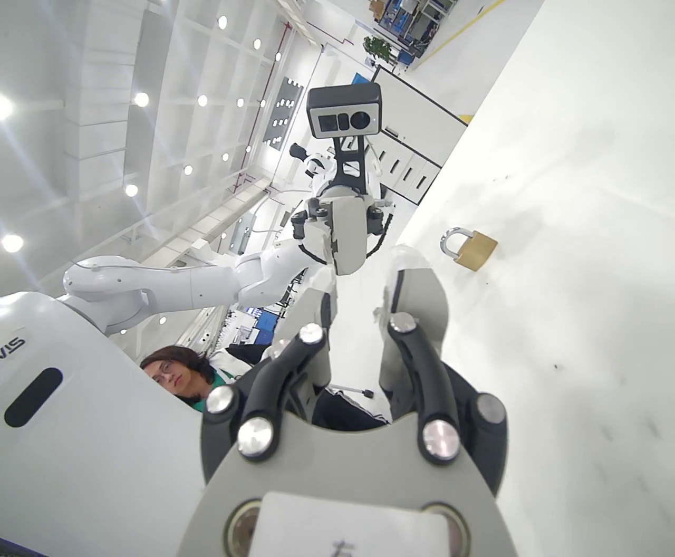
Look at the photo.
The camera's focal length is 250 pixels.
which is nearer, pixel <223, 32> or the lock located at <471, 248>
lock located at <471, 248>
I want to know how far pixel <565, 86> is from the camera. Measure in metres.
0.282
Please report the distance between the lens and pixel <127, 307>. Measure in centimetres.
46.3
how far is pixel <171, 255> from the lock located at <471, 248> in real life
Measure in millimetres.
5736
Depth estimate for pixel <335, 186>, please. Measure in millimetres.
284
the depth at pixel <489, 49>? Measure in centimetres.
249.4
